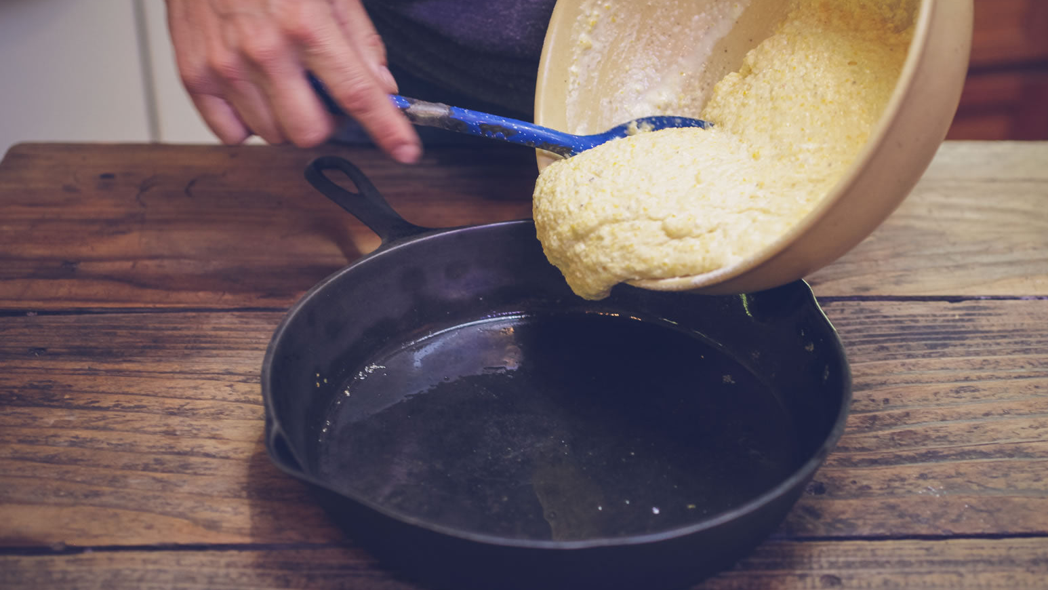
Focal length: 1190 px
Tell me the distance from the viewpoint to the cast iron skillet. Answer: I'd say 53.8 cm.
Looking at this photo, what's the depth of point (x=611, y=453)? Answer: It's roughly 51.4 cm from the lens.
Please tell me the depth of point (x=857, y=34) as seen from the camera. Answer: Roughly 53.2 cm.
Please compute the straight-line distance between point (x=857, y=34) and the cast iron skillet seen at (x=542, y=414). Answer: Around 22.2 cm, point to point.
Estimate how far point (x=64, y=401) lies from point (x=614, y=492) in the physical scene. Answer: 25.6 cm or so.
